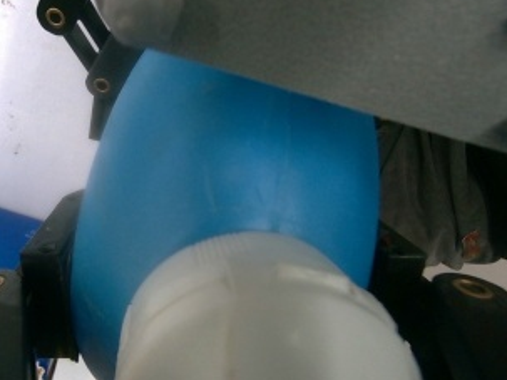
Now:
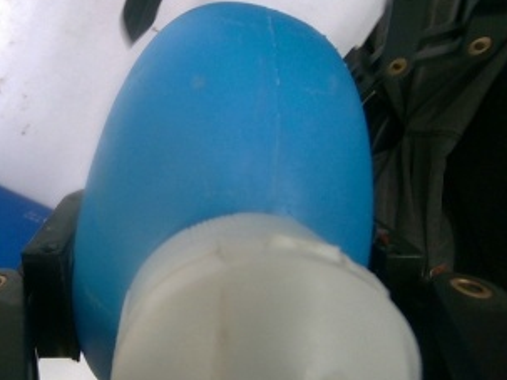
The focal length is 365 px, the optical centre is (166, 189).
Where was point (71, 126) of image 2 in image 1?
[61, 139]
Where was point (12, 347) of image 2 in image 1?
on the gripper
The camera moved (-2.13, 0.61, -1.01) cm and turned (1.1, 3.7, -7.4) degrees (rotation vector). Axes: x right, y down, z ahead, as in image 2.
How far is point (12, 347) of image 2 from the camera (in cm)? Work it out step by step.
In image 1: it moves with the camera, so can't triangulate
Depth: about 6.3 cm
